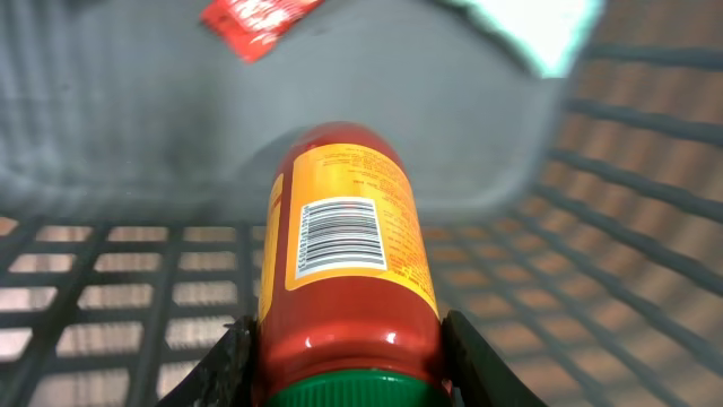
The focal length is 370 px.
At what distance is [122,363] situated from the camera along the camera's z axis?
0.442 ft

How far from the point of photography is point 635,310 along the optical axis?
197 millimetres

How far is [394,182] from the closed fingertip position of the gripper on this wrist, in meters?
0.05

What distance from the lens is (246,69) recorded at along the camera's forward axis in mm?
199

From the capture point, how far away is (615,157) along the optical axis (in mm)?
223

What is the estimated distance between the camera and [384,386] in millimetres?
65

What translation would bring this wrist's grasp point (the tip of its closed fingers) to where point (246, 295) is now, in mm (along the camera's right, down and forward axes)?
(-55, 10, 81)

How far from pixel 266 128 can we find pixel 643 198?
0.729 ft

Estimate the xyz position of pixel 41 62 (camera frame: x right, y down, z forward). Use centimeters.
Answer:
(-15.3, -6.8, 17.3)

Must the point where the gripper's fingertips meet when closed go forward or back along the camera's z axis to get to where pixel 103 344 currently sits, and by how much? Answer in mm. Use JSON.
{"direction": "forward", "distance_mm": 44}

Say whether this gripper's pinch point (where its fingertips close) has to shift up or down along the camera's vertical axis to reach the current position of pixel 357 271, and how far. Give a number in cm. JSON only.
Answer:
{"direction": "up", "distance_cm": 1.9}

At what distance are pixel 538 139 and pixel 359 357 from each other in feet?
0.81

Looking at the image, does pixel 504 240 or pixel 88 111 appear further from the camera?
pixel 504 240

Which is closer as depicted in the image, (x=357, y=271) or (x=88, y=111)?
(x=357, y=271)

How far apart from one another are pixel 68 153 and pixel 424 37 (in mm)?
208

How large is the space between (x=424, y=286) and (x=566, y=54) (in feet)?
0.71

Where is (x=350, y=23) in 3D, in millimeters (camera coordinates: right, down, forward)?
(-6, -101, 203)

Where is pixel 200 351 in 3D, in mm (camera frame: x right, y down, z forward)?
(-65, 58, 146)

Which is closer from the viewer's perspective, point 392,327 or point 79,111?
point 392,327

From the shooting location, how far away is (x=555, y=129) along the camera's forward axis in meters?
0.26

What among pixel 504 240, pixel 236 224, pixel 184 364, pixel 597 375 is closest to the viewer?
pixel 184 364

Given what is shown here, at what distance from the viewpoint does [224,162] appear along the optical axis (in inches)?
8.52

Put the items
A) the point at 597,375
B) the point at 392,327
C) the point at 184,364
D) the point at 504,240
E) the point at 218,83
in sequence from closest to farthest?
the point at 392,327 → the point at 184,364 → the point at 597,375 → the point at 218,83 → the point at 504,240

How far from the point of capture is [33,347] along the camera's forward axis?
0.13 meters

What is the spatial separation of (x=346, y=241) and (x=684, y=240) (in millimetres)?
203

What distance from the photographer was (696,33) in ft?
0.61

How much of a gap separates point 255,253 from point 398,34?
0.15 meters
